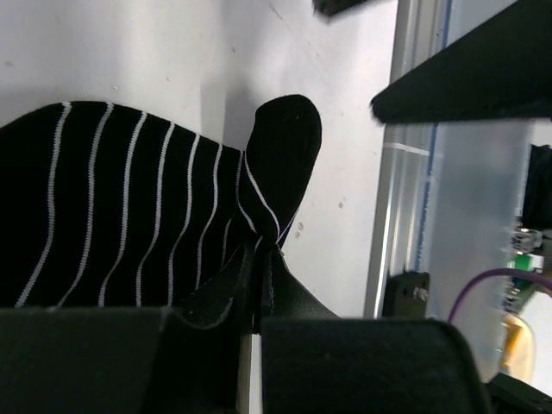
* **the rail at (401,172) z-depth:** 27 cm
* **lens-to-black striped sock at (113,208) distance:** 11 cm
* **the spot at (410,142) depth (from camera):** 27 cm
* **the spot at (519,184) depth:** 61 cm
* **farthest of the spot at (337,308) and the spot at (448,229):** the spot at (448,229)
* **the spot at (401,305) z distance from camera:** 28 cm
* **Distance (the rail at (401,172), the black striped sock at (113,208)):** 22 cm
